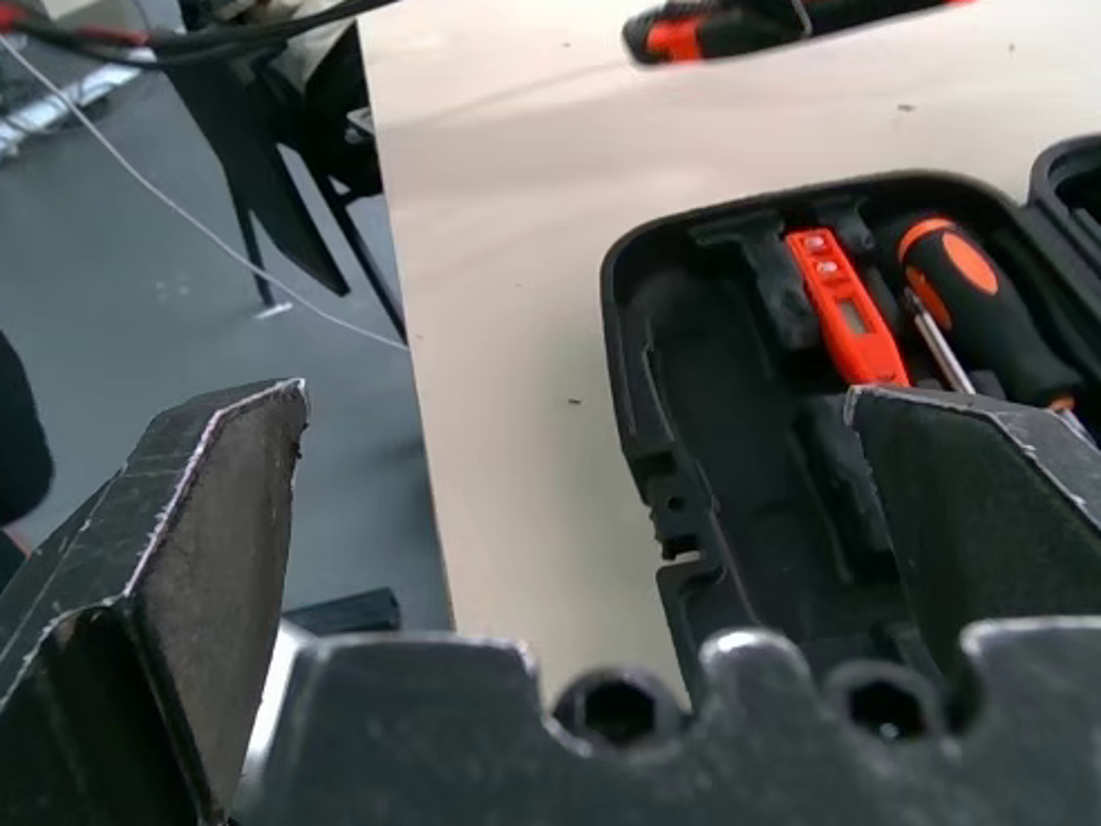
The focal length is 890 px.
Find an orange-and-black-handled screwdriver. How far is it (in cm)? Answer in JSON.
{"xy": [976, 307], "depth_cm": 26.4}
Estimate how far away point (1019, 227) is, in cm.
28.0
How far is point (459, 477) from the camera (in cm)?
27.9
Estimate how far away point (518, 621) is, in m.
0.240
